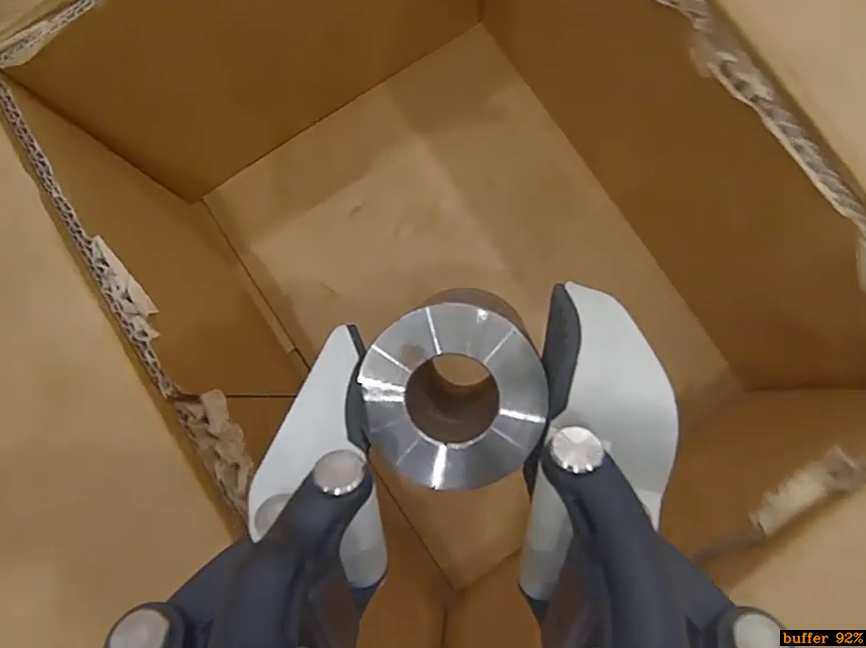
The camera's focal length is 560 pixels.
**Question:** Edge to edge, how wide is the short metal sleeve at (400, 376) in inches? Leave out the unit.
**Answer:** 1.5

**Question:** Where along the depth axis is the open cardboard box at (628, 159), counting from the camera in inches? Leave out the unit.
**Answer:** 12.1

